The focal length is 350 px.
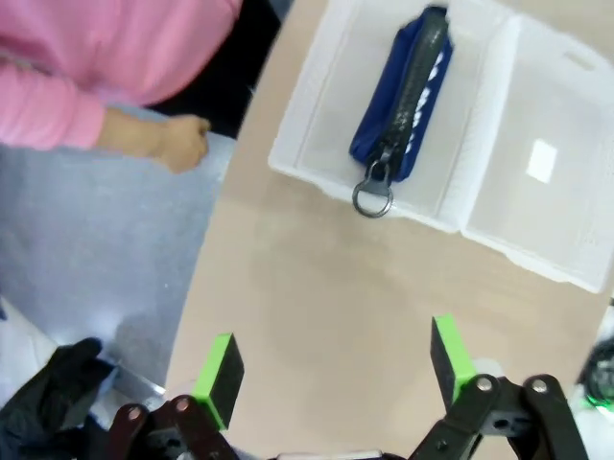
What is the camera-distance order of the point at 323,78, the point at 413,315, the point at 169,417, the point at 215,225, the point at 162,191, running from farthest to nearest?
1. the point at 162,191
2. the point at 215,225
3. the point at 413,315
4. the point at 323,78
5. the point at 169,417

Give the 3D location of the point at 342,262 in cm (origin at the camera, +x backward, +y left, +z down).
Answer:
(-43.5, -4.2, 3.3)

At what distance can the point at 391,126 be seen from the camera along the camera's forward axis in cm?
33.0

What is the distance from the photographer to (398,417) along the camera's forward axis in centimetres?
43.6

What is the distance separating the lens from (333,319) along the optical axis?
44.2cm

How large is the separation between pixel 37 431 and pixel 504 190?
1636 millimetres

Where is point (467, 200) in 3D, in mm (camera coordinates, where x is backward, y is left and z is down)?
(-337, -165, -36)

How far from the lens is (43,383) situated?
3.404 ft

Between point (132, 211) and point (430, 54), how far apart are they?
1488 millimetres

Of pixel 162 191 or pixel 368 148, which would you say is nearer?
pixel 368 148

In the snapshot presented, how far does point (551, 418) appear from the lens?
0.067m

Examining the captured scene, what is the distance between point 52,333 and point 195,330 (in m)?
1.828

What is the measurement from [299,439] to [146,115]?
4.869 feet

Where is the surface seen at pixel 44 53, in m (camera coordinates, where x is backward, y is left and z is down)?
(-0.275, 0.304, -0.210)

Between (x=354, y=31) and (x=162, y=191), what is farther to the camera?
(x=162, y=191)

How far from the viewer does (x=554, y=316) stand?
396mm

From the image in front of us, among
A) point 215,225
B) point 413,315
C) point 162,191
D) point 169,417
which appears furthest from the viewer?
point 162,191

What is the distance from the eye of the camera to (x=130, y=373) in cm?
152.4

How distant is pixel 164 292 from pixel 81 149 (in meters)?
0.888

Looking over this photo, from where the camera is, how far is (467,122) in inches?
15.60

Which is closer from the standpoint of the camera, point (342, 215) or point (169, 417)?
point (169, 417)

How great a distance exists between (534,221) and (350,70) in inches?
12.28

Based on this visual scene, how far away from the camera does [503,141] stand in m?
0.391
